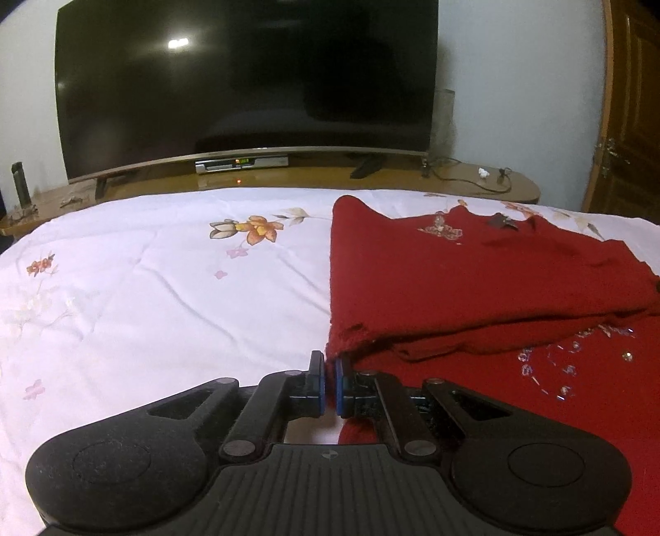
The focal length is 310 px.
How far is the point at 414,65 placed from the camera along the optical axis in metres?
0.65

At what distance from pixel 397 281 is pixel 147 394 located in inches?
6.58

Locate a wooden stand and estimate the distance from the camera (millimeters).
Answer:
(474, 186), 782 millimeters

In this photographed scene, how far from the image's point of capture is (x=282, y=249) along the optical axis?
273mm

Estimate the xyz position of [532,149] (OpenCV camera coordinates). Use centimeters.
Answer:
(85.1, -56.7, 100.4)

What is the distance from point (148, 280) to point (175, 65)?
2.467 ft

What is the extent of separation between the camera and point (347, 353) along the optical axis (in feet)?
0.49

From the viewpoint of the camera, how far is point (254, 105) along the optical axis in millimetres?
708

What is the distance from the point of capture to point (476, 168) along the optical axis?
93.5 cm

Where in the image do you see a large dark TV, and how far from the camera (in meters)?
(248, 83), 0.669 meters

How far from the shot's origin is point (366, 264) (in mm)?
212

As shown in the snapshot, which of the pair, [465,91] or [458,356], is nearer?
[458,356]

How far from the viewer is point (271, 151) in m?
0.79

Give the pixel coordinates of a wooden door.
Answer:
(631, 103)

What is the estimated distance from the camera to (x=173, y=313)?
199 mm

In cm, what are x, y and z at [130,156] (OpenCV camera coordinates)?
(-60.8, -39.4, 74.9)

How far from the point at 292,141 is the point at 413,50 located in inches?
16.63

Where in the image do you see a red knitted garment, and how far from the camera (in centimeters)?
(474, 280), 20.4 centimeters

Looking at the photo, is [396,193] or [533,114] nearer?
[396,193]

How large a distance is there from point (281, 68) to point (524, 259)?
2.415ft

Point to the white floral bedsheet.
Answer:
(144, 297)

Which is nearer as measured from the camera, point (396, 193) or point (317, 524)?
point (317, 524)
